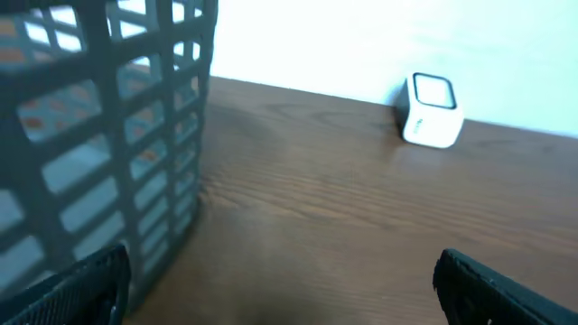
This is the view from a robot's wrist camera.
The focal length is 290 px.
The distance from pixel (316, 153) to the wall at pixel (361, 37) is 0.251 m.
For the wall at pixel (361, 37) versus pixel (316, 153), closer to the camera is pixel (316, 153).
The camera is separated from pixel (172, 94) by 0.154 m.
Pixel (435, 300) sits 0.270 m from the camera.
From the lens, pixel (368, 83) is about 0.576 m away.
